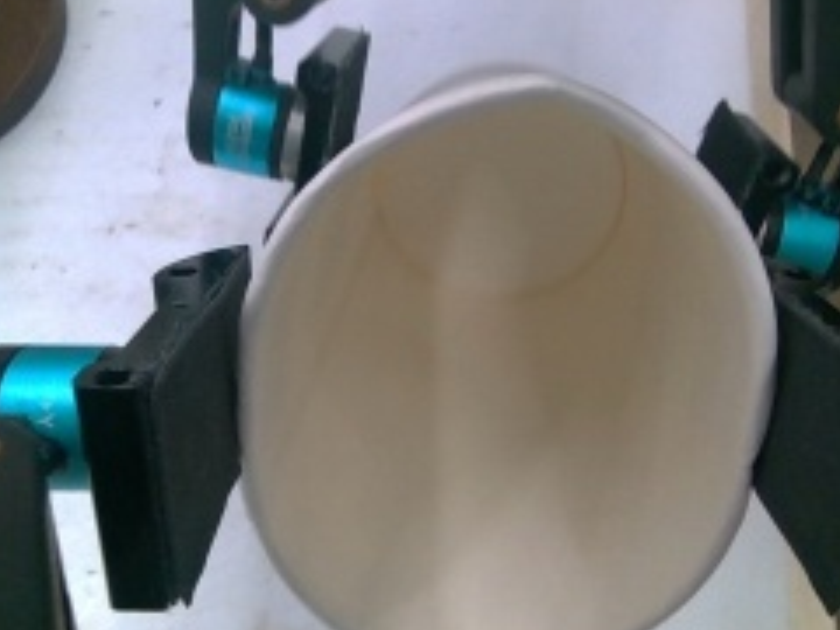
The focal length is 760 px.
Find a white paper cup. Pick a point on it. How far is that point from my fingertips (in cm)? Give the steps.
Where the fingertips would meet: pixel (478, 344), depth ≈ 11.4 cm
White paper cup: pixel (509, 313), depth ≈ 15.6 cm
Ahead = object depth - fingertip depth = 15.6 - 11.4 = 4.2 cm
Right of the fingertips ≈ 1.0 cm
Down from the fingertips ≈ -0.4 cm
Total distance = √(ahead² + right² + down²) = √(4.2² + 1.0² + (-0.4)²) = 4.3 cm
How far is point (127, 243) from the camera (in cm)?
24.8
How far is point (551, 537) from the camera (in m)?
0.11
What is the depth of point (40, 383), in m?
0.08
